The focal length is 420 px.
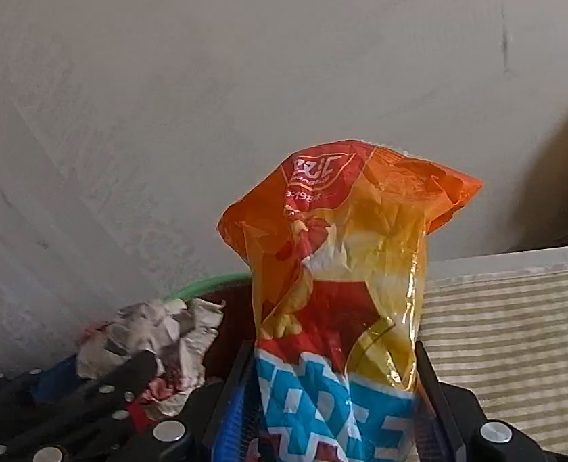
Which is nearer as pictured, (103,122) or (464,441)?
(464,441)

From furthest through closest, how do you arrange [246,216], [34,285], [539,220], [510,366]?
[539,220] → [34,285] → [510,366] → [246,216]

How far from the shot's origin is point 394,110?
1.449 feet

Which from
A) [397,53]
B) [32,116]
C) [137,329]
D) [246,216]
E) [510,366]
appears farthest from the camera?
[397,53]

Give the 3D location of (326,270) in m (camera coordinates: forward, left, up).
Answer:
(0.101, -0.010, -0.010)

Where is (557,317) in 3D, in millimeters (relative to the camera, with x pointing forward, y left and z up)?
(260, -205, -64)

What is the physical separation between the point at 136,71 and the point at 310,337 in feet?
1.104

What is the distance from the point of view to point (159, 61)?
13.69 inches

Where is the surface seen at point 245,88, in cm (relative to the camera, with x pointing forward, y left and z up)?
(38.6, 3.9, 13.8)

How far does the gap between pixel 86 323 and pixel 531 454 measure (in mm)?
588

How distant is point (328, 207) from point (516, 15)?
44.4 cm

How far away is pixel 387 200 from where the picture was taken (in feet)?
0.373

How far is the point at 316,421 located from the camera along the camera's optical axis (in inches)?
3.42

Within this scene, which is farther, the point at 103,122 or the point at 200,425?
the point at 103,122

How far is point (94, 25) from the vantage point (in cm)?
30.7

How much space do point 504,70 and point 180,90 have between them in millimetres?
375

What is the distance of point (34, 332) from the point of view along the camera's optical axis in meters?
0.523

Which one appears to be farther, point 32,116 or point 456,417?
point 32,116

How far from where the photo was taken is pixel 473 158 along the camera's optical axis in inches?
20.34

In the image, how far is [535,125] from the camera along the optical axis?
1.645ft

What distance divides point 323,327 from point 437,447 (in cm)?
3.9

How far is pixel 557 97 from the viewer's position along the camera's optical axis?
47.5 cm
